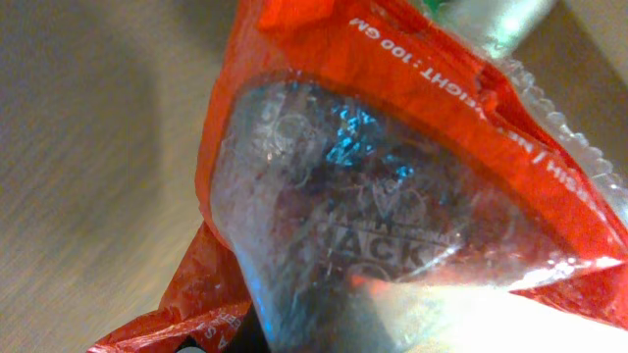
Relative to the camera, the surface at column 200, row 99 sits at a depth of 21.1 centimetres.
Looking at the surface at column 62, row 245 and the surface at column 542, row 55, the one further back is the surface at column 542, row 55.
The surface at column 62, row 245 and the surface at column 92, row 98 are 9.8 centimetres apart.
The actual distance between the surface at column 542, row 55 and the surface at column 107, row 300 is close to 38.0 centimetres.
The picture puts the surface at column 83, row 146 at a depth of 20.1 centimetres.
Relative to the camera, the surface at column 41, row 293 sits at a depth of 20.7 centimetres.
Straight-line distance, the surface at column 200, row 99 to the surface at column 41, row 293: 16.5 centimetres.
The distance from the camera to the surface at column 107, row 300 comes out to 21.6 centimetres.
